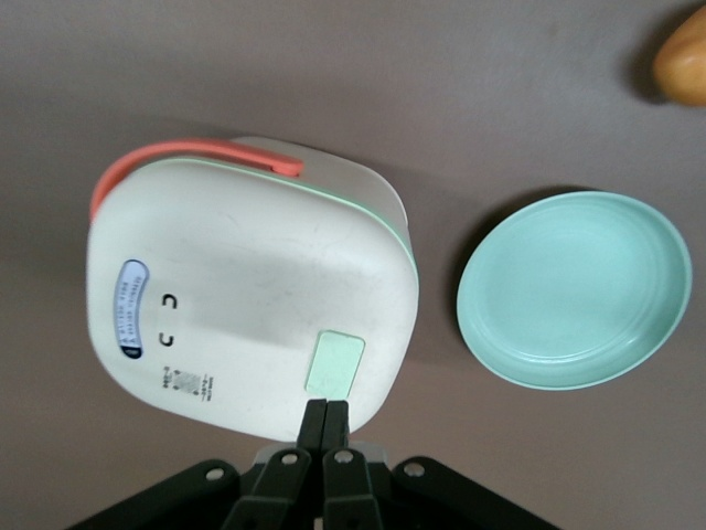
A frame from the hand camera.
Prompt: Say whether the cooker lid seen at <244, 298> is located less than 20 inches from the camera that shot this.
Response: Yes.

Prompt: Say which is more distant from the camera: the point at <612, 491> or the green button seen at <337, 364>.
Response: I'd go with the point at <612, 491>.

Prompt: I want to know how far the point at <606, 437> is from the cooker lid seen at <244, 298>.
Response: They're about 17.6 inches apart.

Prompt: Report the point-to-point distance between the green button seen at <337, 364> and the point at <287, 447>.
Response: My estimate is 4.6 inches.

